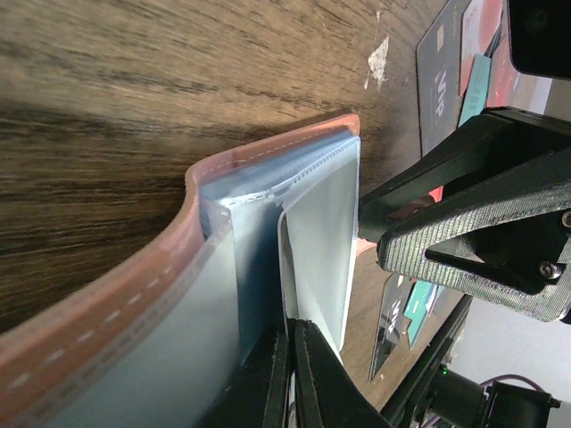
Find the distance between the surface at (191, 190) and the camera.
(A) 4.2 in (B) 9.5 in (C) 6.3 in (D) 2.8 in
(D) 2.8 in

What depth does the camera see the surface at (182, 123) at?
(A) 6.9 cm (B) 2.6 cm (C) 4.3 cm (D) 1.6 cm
(A) 6.9 cm

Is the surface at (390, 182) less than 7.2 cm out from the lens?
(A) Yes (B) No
(B) No

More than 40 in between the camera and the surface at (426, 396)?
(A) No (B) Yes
(A) No

